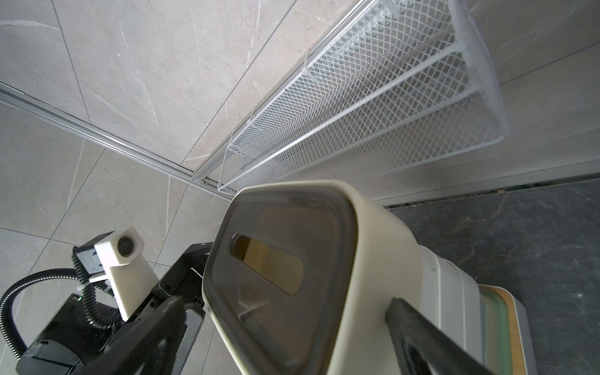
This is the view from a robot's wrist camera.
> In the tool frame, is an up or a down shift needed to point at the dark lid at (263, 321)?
Down.
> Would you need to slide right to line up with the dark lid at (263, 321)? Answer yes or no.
No.
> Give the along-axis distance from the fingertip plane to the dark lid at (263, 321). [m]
0.020 m.
